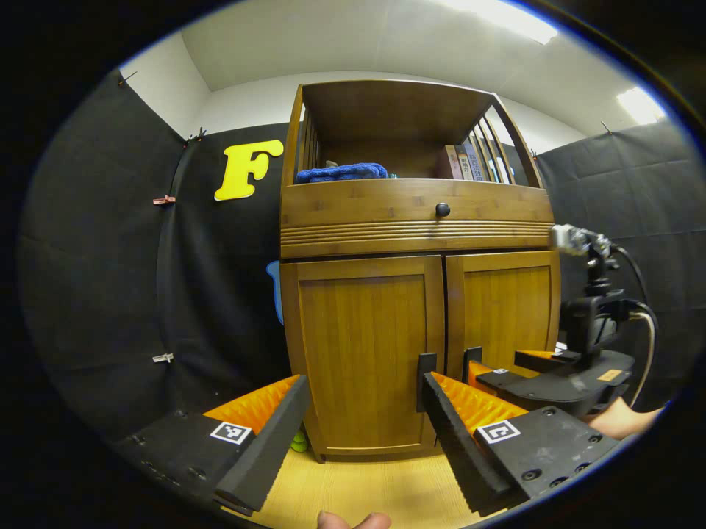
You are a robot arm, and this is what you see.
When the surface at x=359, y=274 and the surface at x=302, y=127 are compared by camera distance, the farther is the surface at x=302, y=127.
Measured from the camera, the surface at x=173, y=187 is 0.752 meters away.
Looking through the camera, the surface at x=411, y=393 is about 0.367 meters away.
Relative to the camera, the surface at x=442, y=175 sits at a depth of 0.719 meters.
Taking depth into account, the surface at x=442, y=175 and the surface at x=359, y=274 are 0.581 meters apart.
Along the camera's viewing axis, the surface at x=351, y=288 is 0.383 meters out.
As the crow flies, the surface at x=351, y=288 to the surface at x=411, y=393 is 0.253 meters.
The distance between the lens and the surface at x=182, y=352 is 0.723 meters.
